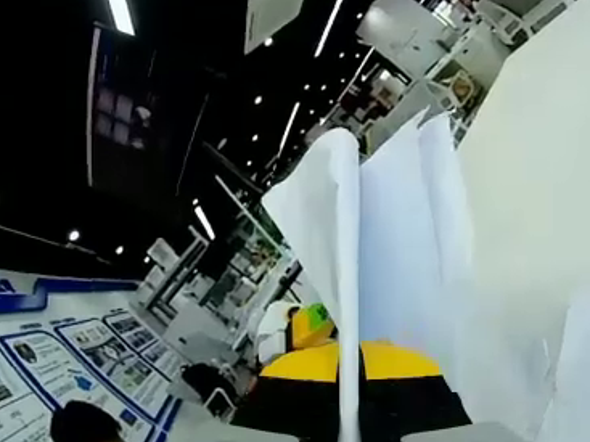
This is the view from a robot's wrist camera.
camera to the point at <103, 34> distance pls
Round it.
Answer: 0.6 m
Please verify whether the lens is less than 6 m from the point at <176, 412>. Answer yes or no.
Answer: yes
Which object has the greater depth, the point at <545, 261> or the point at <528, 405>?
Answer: the point at <545, 261>
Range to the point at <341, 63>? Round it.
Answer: 5.1 m
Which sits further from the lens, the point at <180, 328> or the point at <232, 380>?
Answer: the point at <180, 328>
